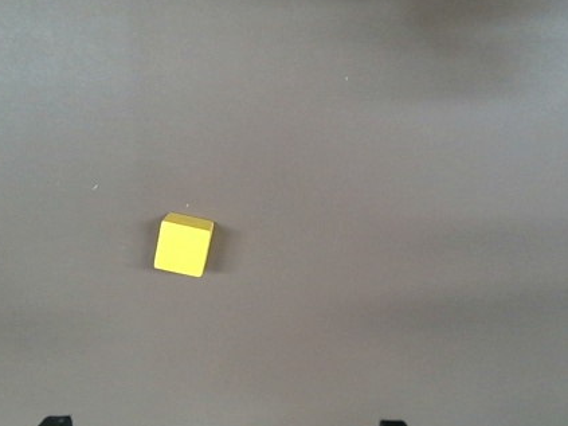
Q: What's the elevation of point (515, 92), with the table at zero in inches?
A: 0.0 in
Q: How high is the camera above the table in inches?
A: 21.7 in
